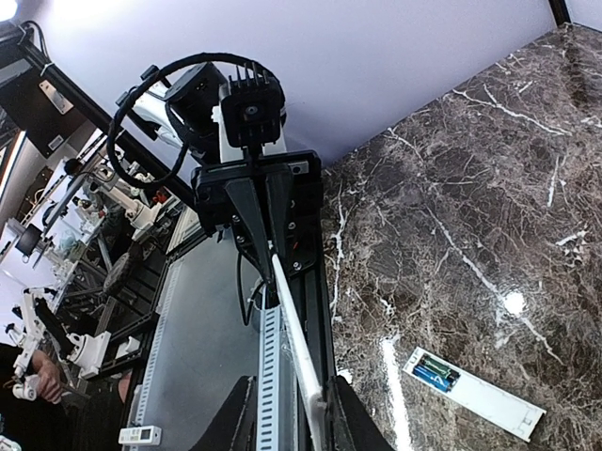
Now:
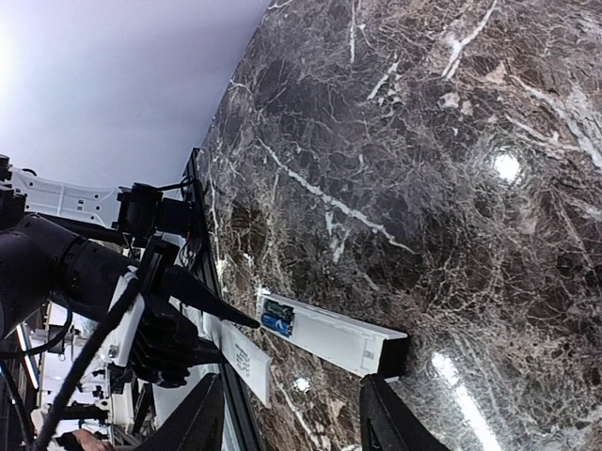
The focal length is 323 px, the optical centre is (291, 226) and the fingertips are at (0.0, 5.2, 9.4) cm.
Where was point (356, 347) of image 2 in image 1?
[519, 414]
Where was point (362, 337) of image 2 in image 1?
[525, 408]
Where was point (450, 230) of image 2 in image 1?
[590, 359]
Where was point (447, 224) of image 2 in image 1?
[589, 354]
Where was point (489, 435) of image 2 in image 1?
out of view
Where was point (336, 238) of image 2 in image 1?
[502, 331]
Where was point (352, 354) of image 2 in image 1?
[513, 418]
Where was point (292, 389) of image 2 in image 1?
[411, 432]
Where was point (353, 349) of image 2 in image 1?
[516, 414]
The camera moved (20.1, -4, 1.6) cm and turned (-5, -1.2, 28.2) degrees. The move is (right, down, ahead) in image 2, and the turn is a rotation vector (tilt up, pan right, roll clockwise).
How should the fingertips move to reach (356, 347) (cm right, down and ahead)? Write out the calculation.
In image 1: (519, 414)
Lens distortion: too large to triangulate
Depth ~ 17.8 cm
Right of the camera ~ 3.8 cm
Down from the camera ~ 7.1 cm
Offset = (right, down, depth) - fingertips = (3.8, 7.1, 17.8) - (0.0, 5.2, 9.4) = (3.8, 1.9, 8.4) cm
Between the fingers? no
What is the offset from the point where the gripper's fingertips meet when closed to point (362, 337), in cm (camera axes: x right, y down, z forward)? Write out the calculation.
In image 1: (525, 408)
Lens distortion: too large to triangulate
Depth ~ 17.6 cm
Right of the camera ~ 4.1 cm
Down from the camera ~ 6.5 cm
Offset = (right, down, depth) - fingertips = (4.1, 6.5, 17.6) - (0.0, 5.2, 9.4) = (4.1, 1.3, 8.2) cm
Between the fingers? no
